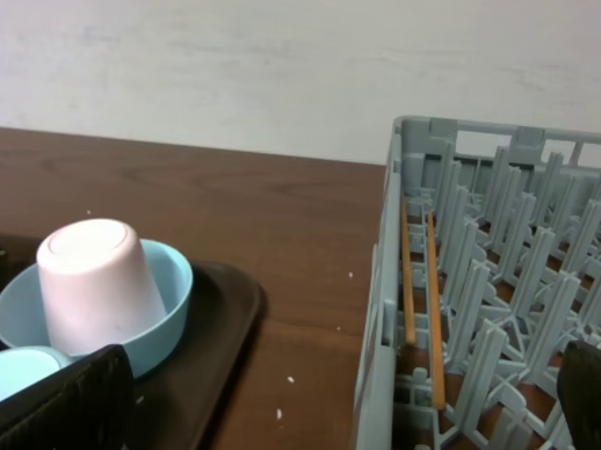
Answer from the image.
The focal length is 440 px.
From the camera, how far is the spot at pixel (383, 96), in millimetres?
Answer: 562 mm
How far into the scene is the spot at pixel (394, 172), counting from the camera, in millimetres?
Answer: 350 mm
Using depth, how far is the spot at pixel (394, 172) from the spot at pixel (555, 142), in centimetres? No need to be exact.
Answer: 25 cm
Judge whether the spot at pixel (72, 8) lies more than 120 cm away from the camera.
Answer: nope
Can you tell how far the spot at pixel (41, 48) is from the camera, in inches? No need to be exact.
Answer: 25 in
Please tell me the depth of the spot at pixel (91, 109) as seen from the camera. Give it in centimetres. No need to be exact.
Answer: 67 cm
